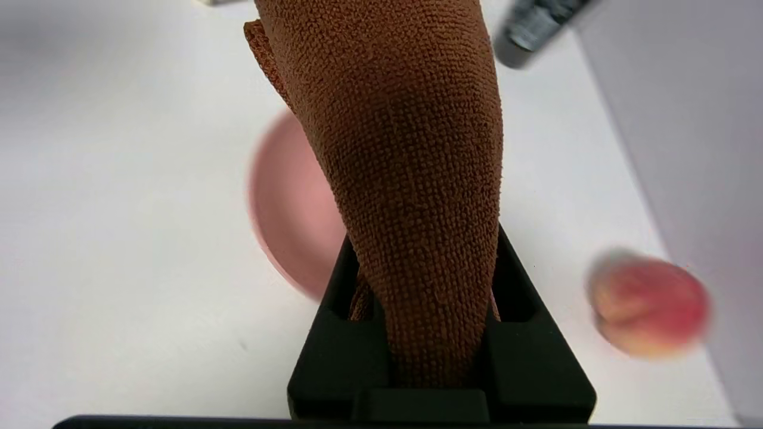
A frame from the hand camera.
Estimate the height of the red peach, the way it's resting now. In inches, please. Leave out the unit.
2.9
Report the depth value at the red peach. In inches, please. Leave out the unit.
11.0
